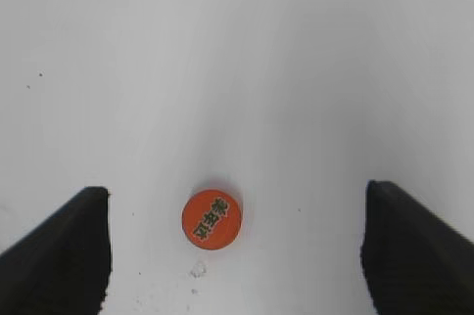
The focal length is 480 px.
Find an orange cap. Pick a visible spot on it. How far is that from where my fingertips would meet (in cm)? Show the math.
Where the fingertips would meet: at (238, 222), depth ≈ 12.1 cm
Orange cap: at (212, 215), depth ≈ 22.6 cm
Ahead = object depth - fingertip depth = 22.6 - 12.1 = 10.5 cm
Right of the fingertips ≈ -1.3 cm
Down from the fingertips ≈ 1.9 cm
Total distance = √(ahead² + right² + down²) = √(10.5² + (-1.3)² + 1.9²) = 10.7 cm
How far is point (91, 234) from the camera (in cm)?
10.5
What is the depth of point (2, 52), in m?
0.259
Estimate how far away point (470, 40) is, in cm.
24.9
